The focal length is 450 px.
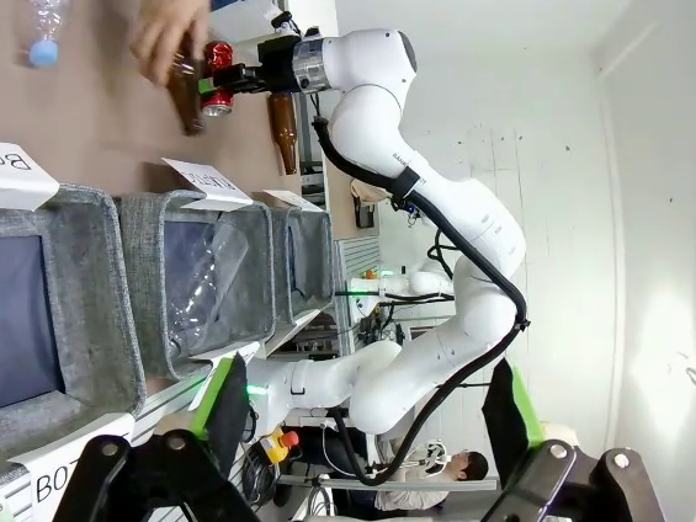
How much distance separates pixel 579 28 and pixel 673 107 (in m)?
1.01

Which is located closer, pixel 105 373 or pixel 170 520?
pixel 105 373

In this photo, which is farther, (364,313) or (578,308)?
(578,308)

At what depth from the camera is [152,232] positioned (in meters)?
0.46

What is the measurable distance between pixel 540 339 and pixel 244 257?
3.16 metres

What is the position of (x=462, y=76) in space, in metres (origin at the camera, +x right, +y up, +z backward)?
(0.928, 1.480, -3.314)

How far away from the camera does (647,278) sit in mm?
2552

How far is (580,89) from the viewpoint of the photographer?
301.3cm

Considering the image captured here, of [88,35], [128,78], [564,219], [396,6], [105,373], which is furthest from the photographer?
[564,219]

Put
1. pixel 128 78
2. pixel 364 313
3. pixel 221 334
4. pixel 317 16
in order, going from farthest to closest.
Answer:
pixel 364 313 > pixel 317 16 > pixel 221 334 > pixel 128 78

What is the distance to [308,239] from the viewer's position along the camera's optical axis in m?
1.06

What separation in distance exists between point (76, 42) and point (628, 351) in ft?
11.67

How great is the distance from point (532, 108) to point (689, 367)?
2.21 m

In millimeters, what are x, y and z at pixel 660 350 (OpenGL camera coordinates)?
(2018, -570, -2343)

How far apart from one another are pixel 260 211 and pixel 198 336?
224mm

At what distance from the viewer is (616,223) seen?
2.98 m

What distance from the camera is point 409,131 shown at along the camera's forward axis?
350.6 cm

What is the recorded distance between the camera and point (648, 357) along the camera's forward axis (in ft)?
8.28

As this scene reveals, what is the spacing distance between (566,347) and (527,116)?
185.2 centimetres

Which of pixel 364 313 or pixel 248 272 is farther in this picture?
pixel 364 313

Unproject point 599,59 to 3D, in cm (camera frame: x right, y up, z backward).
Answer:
(196.4, 156.3, -284.9)

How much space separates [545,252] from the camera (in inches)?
127.97

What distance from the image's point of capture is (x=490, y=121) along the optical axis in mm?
3293
